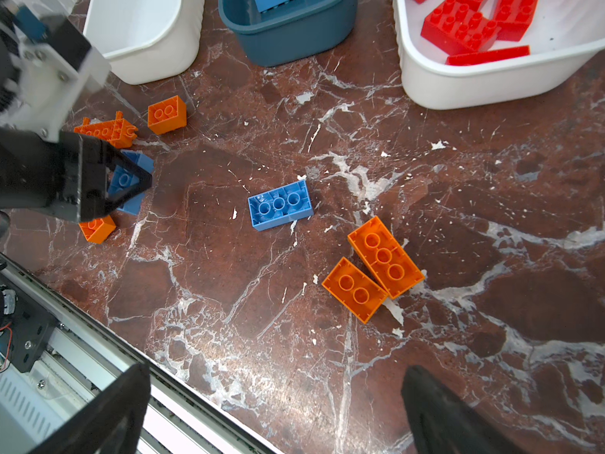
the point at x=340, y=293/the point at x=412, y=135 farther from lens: The point at x=412, y=135
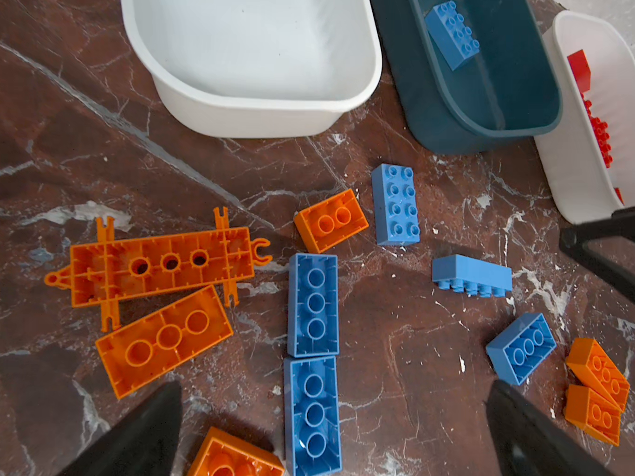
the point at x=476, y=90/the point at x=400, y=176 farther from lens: The point at x=476, y=90
